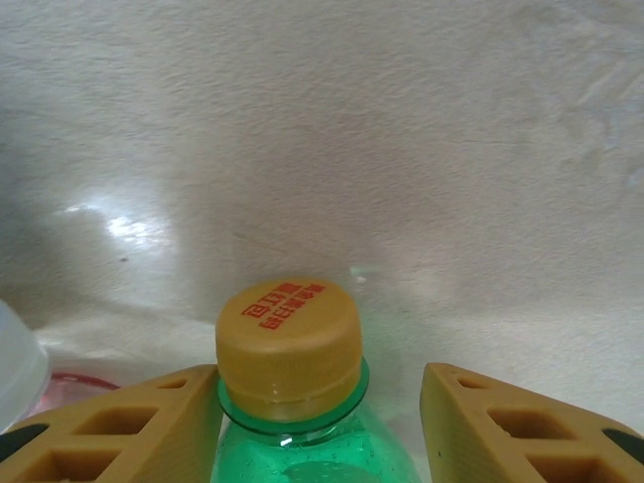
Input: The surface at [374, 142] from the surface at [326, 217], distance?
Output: approx. 2.0cm
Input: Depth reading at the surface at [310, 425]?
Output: approx. 8.0cm
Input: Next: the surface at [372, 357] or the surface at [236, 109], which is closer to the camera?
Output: the surface at [236, 109]
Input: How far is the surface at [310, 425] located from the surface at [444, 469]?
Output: approx. 2.8cm
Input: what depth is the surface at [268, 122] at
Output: approx. 8.0cm
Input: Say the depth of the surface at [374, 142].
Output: approx. 8.2cm
